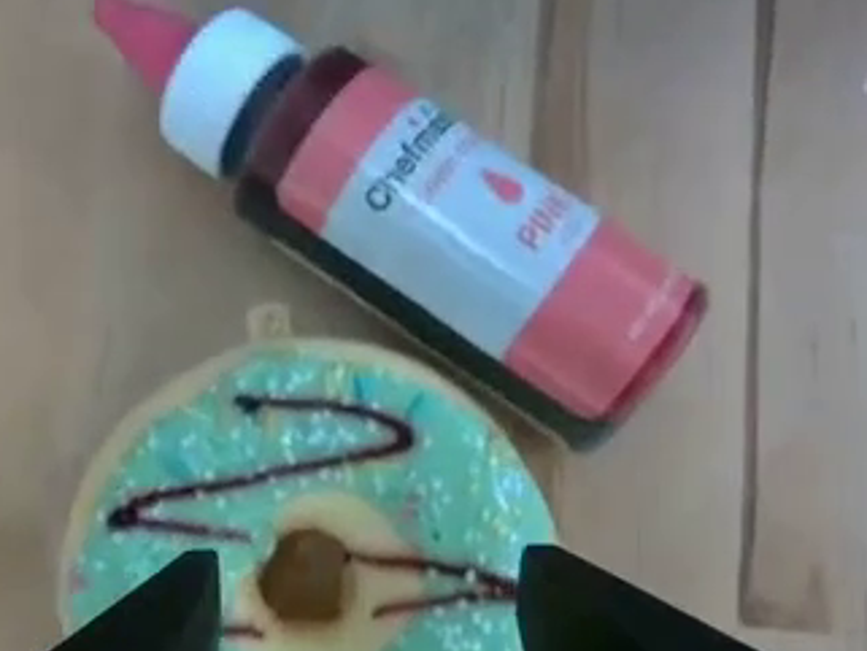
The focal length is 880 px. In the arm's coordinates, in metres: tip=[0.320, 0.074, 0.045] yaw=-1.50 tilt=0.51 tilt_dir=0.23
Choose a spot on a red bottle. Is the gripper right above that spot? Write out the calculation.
Red bottle: at (447, 212)
Going straight down, the gripper lands at: (392, 595)
Gap right in the image: about 0.009 m
Gap up in the image: about 0.058 m
Image right, in the arm's axes = (cos(yaw), sin(yaw)) = (cos(-1.50), sin(-1.50)) = (0.071, -0.997)
Image up, in the arm's axes = (-sin(yaw), cos(yaw)) = (0.997, 0.071)
Move = gap right * image right + gap up * image up = 0.009 * (0.071, -0.997) + 0.058 * (0.997, 0.071) = (0.058, -0.005) m
Goal = tip + move = (0.320, 0.074) + (0.058, -0.005) = (0.378, 0.069) m
Distance to move = sqrt(0.058^2 + (-0.005)^2) = 0.058 m
Lined up (within 0.02 m)? 0.058 >= 0.02, so no
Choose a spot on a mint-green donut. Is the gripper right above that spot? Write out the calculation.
Mint-green donut: at (309, 595)
Going straight down, the gripper lands at: (392, 595)
Gap right in the image: about -0.013 m
Gap up in the image: about 0.000 m
Image right, in the arm's axes = (cos(yaw), sin(yaw)) = (cos(-1.50), sin(-1.50)) = (0.071, -0.997)
Image up, in the arm's axes = (-sin(yaw), cos(yaw)) = (0.997, 0.071)
Move = gap right * image right + gap up * image up = -0.013 * (0.071, -0.997) + 0.000 * (0.997, 0.071) = (-0.001, 0.013) m
Goal = tip + move = (0.320, 0.074) + (-0.001, 0.013) = (0.319, 0.087) m
Distance to move = sqrt((-0.001)^2 + 0.013^2) = 0.013 m
Lined up (within 0.02 m)? 0.013 < 0.02, so yes
